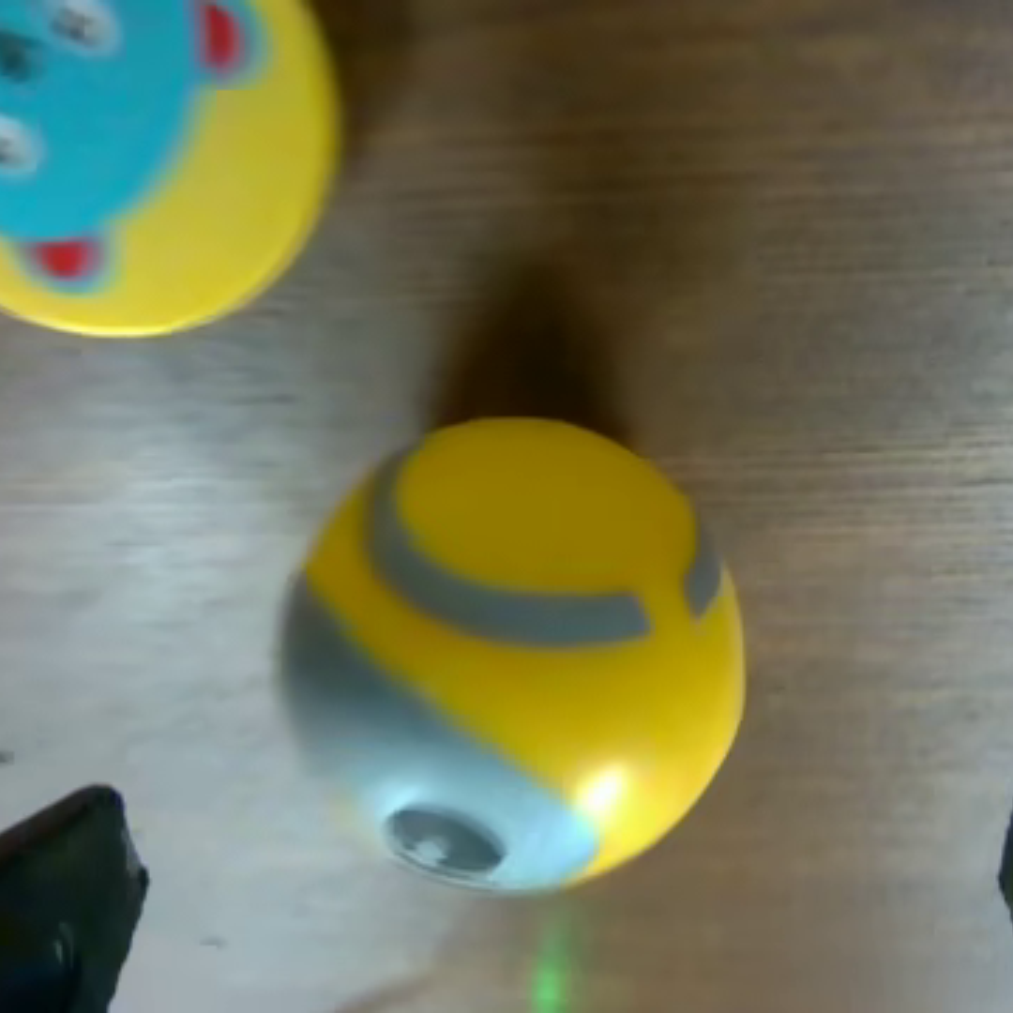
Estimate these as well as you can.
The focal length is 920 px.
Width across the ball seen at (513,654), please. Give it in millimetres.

Around 55 mm.

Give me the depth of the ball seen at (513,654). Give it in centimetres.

Around 9.4 cm.

